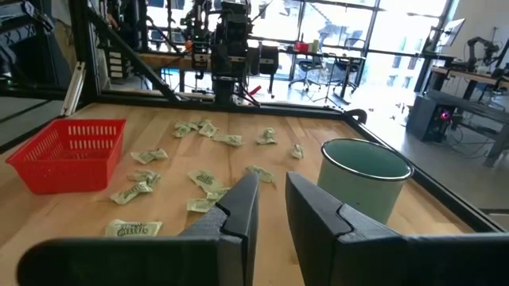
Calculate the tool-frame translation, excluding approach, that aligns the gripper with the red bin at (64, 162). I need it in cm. Left by 24.5 cm, then down by 8.1 cm.
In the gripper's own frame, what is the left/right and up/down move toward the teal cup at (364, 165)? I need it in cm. Right by 15.0 cm, then down by 10.7 cm.
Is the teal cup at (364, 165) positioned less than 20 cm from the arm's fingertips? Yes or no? No.
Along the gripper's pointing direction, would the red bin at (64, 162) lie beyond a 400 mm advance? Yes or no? No.
